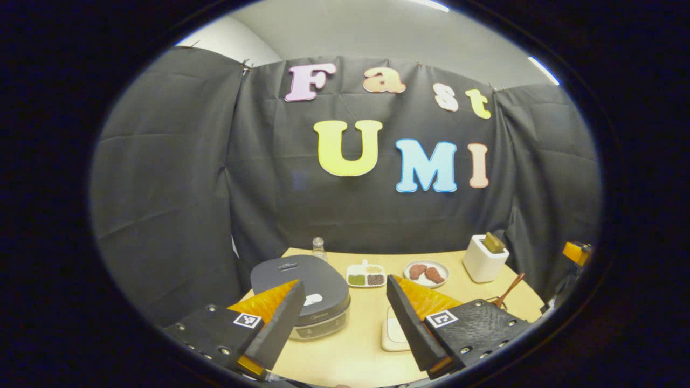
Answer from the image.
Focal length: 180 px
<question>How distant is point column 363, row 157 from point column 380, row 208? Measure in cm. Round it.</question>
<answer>32 cm</answer>
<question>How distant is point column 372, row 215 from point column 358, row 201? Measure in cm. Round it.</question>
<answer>11 cm</answer>
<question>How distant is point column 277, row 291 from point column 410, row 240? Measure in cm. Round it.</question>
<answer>93 cm</answer>
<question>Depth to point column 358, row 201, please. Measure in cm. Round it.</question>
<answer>88 cm</answer>
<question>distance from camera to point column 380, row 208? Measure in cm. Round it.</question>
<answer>89 cm</answer>
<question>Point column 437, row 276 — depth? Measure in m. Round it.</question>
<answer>0.60 m</answer>
